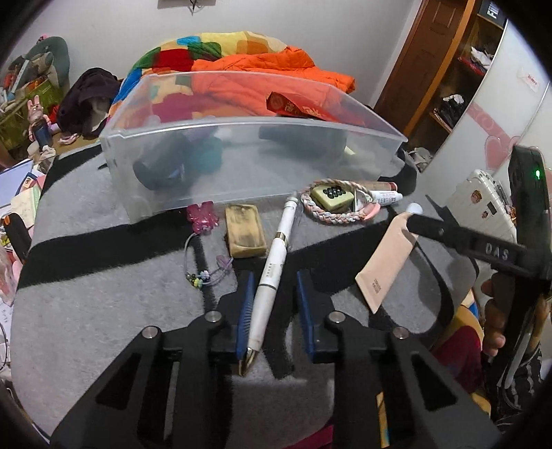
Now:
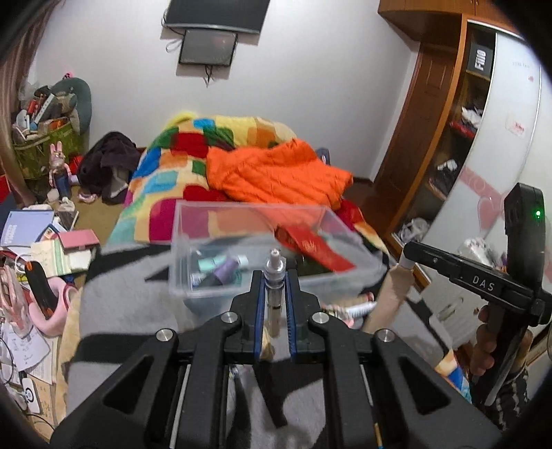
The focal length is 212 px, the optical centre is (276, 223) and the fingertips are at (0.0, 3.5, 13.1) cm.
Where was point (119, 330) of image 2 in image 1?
[58, 234]
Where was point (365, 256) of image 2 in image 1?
[380, 122]
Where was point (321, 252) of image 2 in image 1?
[326, 118]
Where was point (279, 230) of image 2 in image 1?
[273, 97]
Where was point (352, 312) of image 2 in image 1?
[375, 195]
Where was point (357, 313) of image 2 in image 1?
[381, 199]
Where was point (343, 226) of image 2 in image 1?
[352, 98]
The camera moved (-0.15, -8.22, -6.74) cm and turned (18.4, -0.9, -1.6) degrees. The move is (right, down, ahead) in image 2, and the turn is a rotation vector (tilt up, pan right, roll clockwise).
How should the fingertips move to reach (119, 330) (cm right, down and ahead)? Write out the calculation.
Same point in image 1: (58, 234)
Lens distortion: too large to triangulate
Depth ~ 16.5 cm
Right of the camera ~ -17.5 cm
Down from the camera ~ 11.9 cm
Offset = (right, down, depth) - fingertips = (-17.5, 11.9, 16.5) - (0.0, 3.5, 13.1) = (-17.5, 8.4, 3.4) cm
Between the fingers? no
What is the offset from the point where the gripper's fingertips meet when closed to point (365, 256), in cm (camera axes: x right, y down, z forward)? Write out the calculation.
Same point in image 1: (380, 122)
Lens distortion: too large to triangulate
Depth ~ 28.3 cm
Right of the camera ~ 12.8 cm
Down from the camera ~ 4.8 cm
Offset = (right, down, depth) - fingertips = (12.8, 4.8, 28.3) - (0.0, 3.5, 13.1) = (12.8, 1.3, 15.2) cm
Between the fingers? no
